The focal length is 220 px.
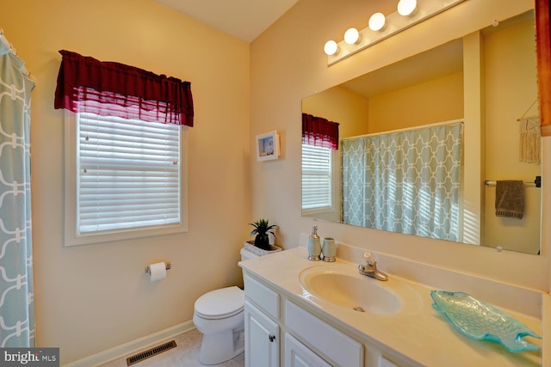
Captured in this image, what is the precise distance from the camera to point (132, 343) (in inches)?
65.8

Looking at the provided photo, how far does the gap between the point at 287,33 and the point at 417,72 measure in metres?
1.15

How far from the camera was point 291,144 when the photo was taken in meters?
1.75

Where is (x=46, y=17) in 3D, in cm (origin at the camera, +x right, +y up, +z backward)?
(-144, 104, -138)

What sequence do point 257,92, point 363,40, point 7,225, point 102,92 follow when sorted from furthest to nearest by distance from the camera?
point 257,92, point 102,92, point 363,40, point 7,225

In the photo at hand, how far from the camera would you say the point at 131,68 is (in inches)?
63.6

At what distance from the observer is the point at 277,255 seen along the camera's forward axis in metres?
1.43

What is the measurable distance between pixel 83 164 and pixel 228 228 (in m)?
1.21

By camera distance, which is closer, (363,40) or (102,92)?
(363,40)

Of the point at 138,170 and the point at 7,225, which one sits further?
the point at 138,170

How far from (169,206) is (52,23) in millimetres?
1391

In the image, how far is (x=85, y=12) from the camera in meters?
1.50

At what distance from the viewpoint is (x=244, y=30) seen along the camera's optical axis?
2062 mm

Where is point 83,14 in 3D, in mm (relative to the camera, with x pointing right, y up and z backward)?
(-1301, 1147, -1486)

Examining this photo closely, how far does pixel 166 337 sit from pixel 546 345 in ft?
7.20

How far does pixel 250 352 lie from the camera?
1268mm

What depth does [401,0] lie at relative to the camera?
106 cm

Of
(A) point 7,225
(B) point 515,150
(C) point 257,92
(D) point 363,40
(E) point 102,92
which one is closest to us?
(B) point 515,150

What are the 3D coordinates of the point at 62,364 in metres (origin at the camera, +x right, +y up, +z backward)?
(-1.41, -1.20, -1.45)

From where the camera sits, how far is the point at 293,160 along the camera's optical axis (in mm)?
1738

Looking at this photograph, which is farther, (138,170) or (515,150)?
(138,170)

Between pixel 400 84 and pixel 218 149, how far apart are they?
152 cm

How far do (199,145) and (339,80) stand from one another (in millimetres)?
1260
